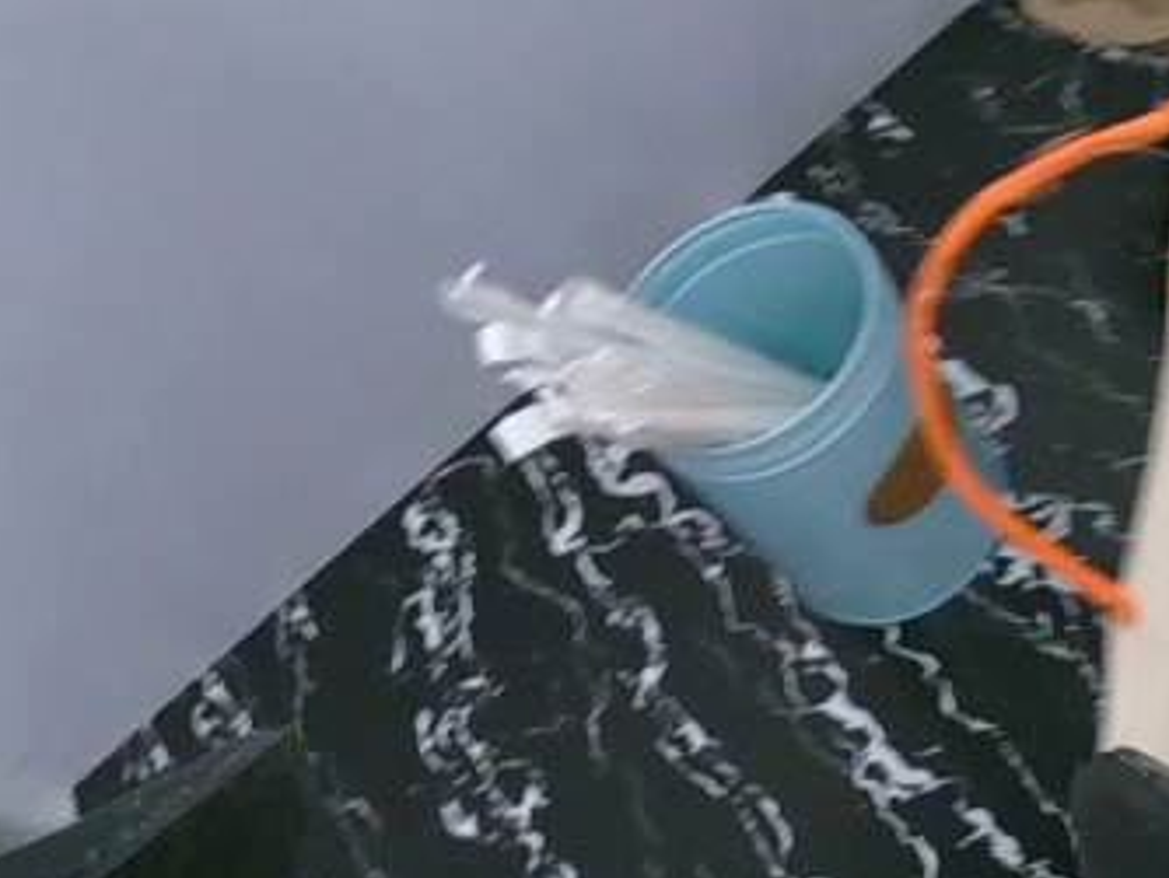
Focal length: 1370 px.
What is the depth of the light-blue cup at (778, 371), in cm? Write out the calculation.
Physical span ≈ 18.1 cm
Endpoints: (718, 215), (875, 623)
Span in pixels = √((875 − 718)² + (623 − 215)²) = 437 px
Depth = focal length × physical span ÷ span in pixels = 1370 × 18.1 ÷ 437 = 56.7 cm
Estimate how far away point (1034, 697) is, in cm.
54.3
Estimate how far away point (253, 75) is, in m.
0.555
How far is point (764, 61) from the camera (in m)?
0.670
